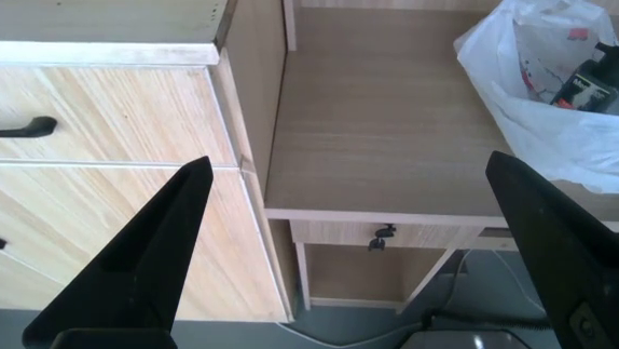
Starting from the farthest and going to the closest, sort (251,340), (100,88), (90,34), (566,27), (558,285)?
(251,340) > (566,27) > (100,88) > (90,34) > (558,285)

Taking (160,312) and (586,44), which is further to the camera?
(586,44)

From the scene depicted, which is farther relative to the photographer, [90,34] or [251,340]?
[251,340]

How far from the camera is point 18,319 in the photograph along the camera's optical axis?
1.062 m

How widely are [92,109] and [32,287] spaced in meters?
0.668

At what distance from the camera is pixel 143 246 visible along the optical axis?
8.8 centimetres

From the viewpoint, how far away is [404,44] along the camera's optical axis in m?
0.657

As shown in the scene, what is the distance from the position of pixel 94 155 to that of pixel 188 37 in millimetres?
183

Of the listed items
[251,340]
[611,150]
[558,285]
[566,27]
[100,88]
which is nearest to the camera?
[558,285]

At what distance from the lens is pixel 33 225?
1.600 ft

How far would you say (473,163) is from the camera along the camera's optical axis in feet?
1.652

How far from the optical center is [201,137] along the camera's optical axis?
328 millimetres

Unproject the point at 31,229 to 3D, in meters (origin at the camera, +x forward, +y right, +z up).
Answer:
(0.502, -0.388, -0.077)

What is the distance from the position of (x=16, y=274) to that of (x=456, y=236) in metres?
0.792

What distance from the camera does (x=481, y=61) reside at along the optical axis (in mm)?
547

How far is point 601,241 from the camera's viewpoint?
0.085 metres

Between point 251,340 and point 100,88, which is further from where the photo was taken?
point 251,340

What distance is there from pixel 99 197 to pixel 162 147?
0.142 m

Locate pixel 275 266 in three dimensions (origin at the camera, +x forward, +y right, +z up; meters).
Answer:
(0.627, -0.062, -0.160)

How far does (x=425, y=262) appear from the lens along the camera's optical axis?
759 mm

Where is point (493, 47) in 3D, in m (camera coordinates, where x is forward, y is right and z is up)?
(0.561, 0.283, 0.197)

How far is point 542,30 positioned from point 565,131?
0.820 ft

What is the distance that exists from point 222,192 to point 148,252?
324 millimetres
